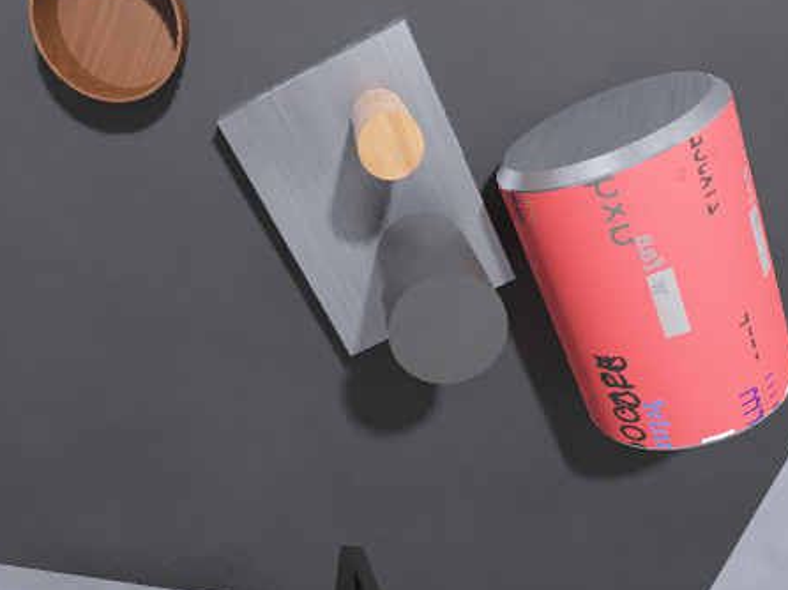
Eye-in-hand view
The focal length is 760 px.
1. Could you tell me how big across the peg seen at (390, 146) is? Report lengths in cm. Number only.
1.8
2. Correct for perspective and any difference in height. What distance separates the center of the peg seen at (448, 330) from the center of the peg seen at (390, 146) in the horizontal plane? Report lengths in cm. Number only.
5.2
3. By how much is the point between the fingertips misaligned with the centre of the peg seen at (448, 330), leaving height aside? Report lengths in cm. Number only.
6.4
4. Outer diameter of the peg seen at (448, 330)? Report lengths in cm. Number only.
3.5
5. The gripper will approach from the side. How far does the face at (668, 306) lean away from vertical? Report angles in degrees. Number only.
79
